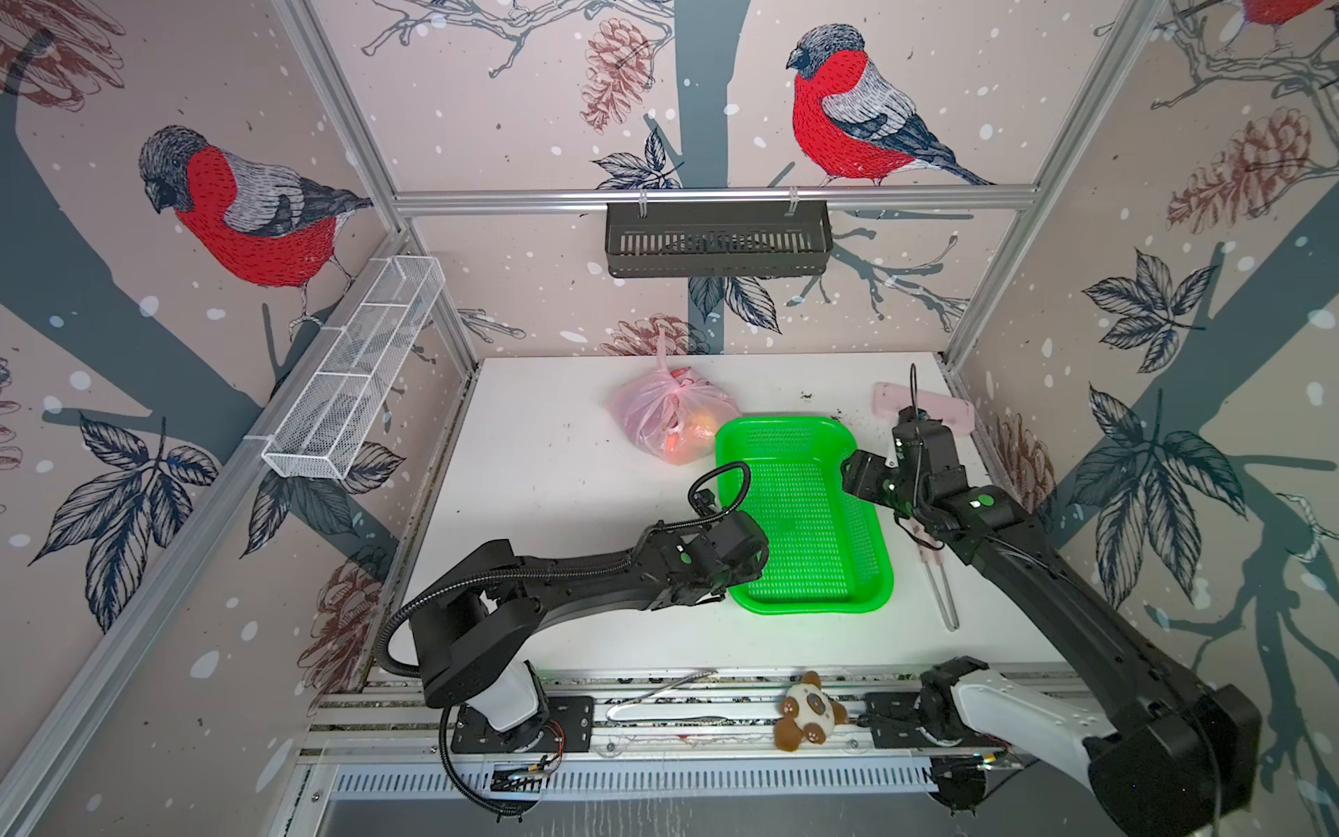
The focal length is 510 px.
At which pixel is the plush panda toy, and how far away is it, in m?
(808, 711), 0.729 m
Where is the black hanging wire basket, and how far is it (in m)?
(643, 239), 0.974 m
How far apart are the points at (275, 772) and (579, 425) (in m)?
0.704
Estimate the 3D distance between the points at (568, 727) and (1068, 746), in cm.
60.9
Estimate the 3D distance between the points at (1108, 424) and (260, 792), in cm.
132.2
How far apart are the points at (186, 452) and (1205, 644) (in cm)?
127.7
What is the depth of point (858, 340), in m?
1.274
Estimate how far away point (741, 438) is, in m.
0.990
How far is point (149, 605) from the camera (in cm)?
50.5
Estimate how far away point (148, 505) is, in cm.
54.3
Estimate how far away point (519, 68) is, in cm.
83.1
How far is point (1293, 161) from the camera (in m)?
0.552
